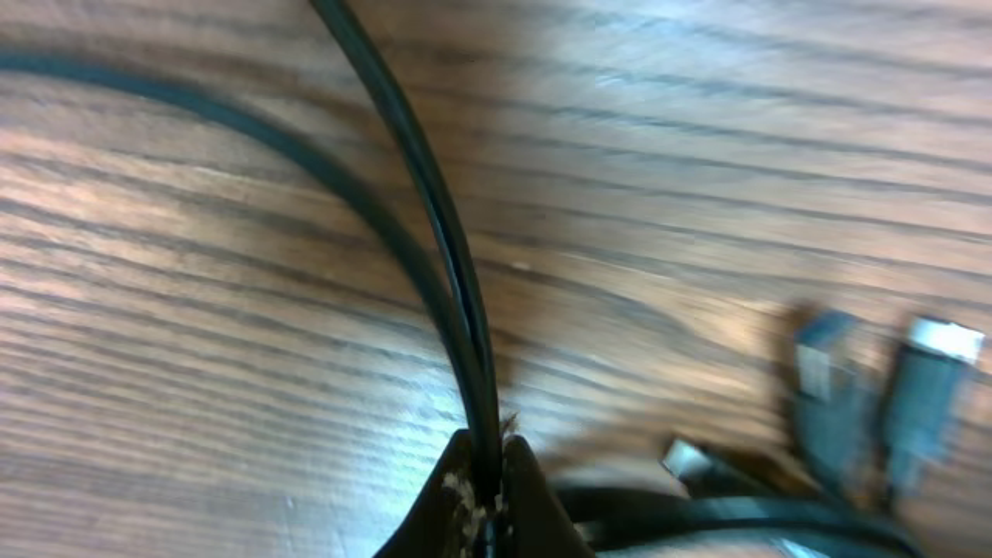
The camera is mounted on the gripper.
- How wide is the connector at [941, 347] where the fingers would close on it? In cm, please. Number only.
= 1.5
